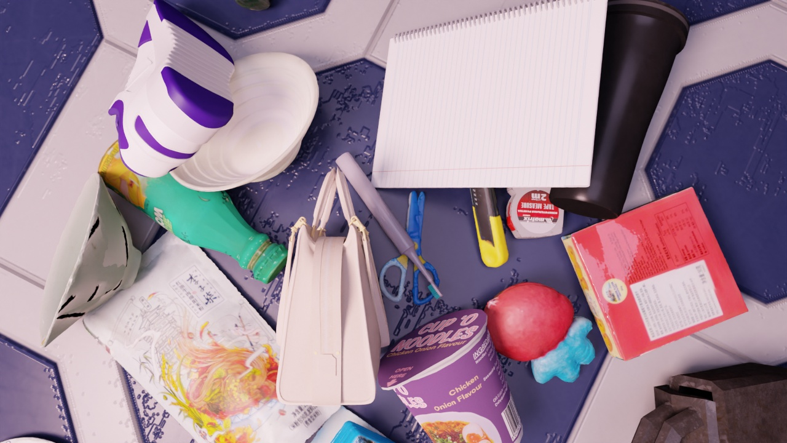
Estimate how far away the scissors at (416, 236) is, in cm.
62.1
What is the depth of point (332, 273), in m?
0.476
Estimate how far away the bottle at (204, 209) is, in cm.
59.4
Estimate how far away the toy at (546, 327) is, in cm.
59.3
